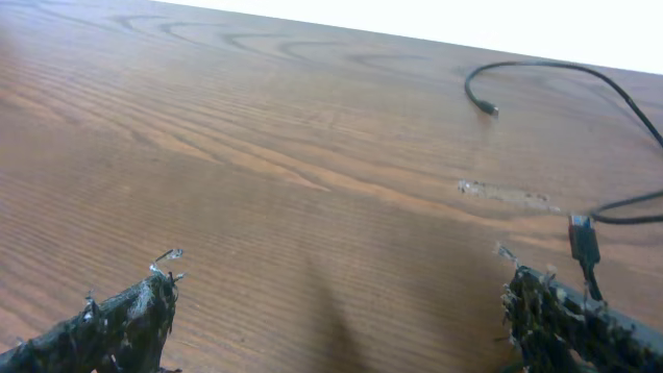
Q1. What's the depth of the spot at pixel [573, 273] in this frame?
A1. About 22.6 cm

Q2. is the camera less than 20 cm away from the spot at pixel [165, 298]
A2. Yes

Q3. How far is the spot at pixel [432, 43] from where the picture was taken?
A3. About 48.9 cm

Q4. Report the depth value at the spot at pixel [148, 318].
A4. About 8.5 cm

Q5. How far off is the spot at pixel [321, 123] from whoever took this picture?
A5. About 34.1 cm

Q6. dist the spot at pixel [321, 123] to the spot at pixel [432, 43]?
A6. About 25.9 cm

